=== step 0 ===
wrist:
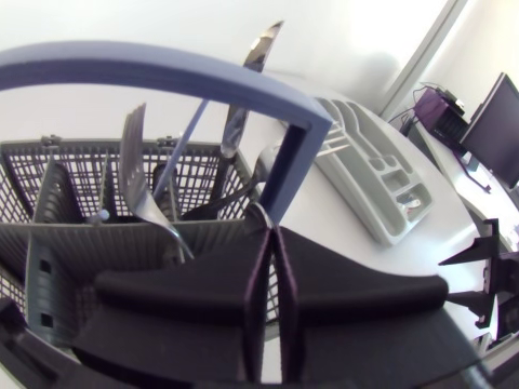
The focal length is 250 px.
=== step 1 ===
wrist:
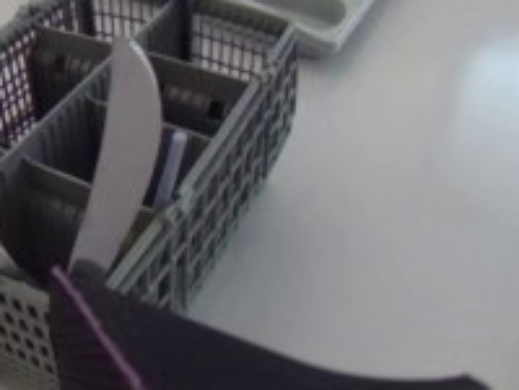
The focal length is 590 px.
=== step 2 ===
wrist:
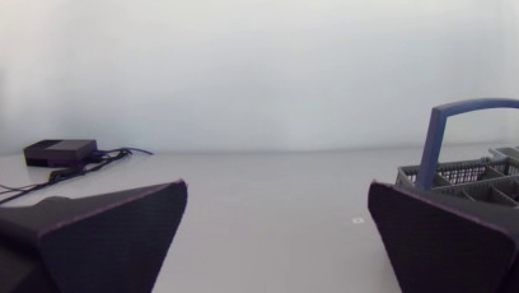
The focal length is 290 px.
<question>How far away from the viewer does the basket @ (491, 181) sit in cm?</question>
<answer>26.0 cm</answer>
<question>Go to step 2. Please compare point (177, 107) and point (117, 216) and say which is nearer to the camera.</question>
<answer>point (117, 216)</answer>
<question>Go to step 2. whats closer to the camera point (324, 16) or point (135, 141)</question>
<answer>point (324, 16)</answer>
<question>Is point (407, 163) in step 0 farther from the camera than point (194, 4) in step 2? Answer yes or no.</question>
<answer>no</answer>
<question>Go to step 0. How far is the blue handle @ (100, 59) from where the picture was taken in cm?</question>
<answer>4.9 cm</answer>
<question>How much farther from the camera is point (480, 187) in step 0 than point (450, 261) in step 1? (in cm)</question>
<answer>56.8 cm</answer>
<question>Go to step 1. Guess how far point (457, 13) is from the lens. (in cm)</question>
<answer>62.6 cm</answer>
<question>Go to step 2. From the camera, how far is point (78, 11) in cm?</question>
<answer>72.4 cm</answer>
